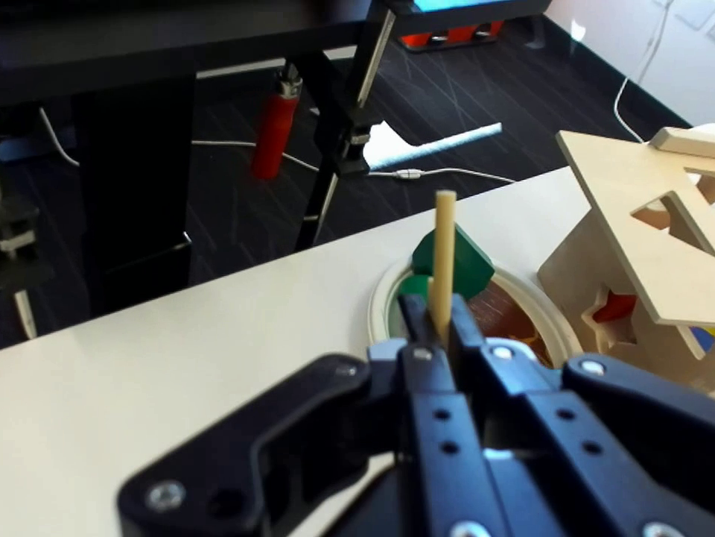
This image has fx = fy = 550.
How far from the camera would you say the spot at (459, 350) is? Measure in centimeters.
About 14.1 cm
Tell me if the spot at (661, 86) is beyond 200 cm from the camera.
Yep
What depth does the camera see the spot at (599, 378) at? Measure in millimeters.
About 119 mm
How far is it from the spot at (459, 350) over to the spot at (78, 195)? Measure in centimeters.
About 139.1 cm
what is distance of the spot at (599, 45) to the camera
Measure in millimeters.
About 2660 mm
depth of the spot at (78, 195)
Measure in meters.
About 1.317 m
